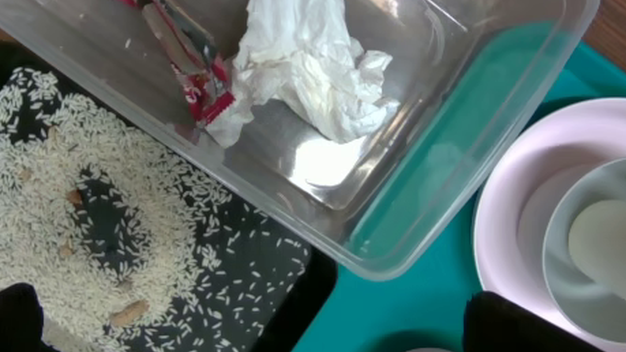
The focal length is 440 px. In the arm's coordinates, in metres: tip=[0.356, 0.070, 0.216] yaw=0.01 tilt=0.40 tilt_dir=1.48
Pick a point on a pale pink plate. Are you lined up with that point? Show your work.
Pale pink plate: at (603, 130)
Spot straight below the gripper: (243, 207)
Gap right in the picture ≈ 0.255 m
Gap up in the picture ≈ 0.039 m
Picture right, in the arm's axes = (cos(yaw), sin(yaw)) = (cos(0.01), sin(0.01)) = (1.000, 0.010)
Picture up, in the arm's axes = (-sin(yaw), cos(yaw)) = (-0.010, 1.000)
Move = gap right × picture right + gap up × picture up = 0.255 × (1.000, 0.010) + 0.039 × (-0.010, 1.000) = (0.255, 0.042) m
Goal = tip + move = (0.356, 0.070) + (0.255, 0.042) = (0.611, 0.112) m
Length of the move = √(0.255² + 0.042²) = 0.258 m
Lined up (within 0.02 m)? 0.258 ≥ 0.02, so no
